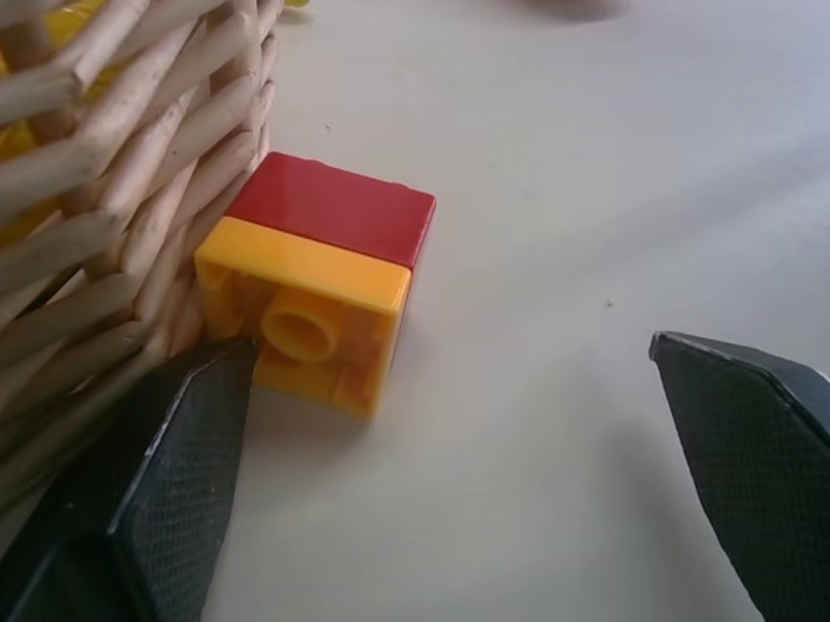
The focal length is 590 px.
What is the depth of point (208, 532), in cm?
7.4
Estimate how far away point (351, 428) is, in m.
0.11
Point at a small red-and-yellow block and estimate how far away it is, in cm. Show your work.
Position in the image: (322, 305)
Edges: (201, 288), (393, 344)
Size in pixels = sqrt((393 - 201)**2 + (344 - 288)**2) = 200 px
Real size ~ 3.3 cm
Depth = focal length * real size / size in pixels = 590 * 3.3 / 200 = 9.7 cm
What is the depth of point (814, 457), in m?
0.06
